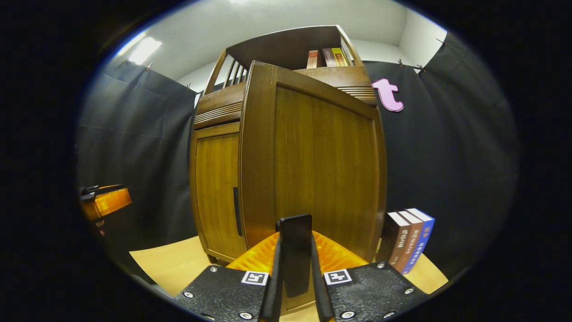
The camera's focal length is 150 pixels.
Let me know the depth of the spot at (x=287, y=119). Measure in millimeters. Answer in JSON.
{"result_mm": 183}

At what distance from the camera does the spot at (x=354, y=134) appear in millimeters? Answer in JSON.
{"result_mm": 241}

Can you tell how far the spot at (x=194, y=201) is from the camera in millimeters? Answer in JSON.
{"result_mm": 431}

